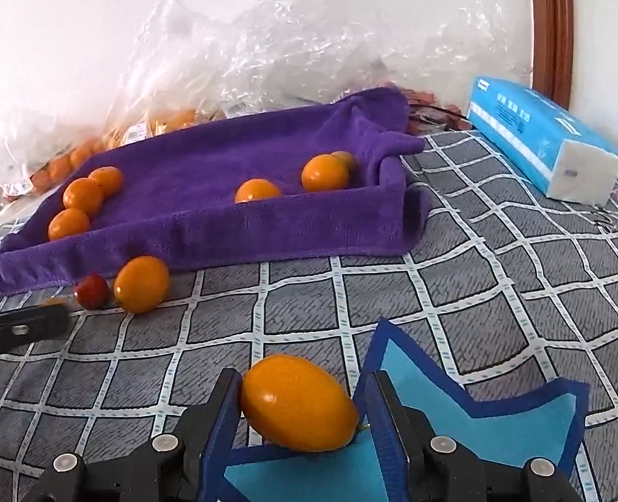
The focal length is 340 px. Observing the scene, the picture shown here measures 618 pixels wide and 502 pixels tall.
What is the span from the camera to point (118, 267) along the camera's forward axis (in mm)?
207

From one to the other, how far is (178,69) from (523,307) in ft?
1.588

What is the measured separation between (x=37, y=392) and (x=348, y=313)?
0.185 m

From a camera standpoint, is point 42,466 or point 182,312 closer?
point 42,466

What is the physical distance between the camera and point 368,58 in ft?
1.092

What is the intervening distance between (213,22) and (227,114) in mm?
150

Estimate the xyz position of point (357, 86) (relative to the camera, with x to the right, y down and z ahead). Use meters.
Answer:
(0.056, -0.195, 0.370)

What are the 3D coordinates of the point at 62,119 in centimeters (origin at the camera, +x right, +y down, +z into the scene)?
(-45.3, -26.2, 48.7)

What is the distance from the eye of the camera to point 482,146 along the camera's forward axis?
28.5 centimetres

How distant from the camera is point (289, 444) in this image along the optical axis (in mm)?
96

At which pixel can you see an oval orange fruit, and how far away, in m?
(298, 404), 0.094 m

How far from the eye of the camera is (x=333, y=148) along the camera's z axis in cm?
32.3

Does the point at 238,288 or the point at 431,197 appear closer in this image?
the point at 238,288

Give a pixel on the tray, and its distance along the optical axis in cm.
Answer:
(215, 229), 19.8 cm

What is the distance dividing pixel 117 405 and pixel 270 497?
0.089 metres

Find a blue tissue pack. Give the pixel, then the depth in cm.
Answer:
(544,140), 21.4 cm

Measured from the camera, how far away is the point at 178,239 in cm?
20.0

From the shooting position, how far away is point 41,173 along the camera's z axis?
403 mm

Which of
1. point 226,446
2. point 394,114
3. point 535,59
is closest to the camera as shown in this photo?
point 226,446

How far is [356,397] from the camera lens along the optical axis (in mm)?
130
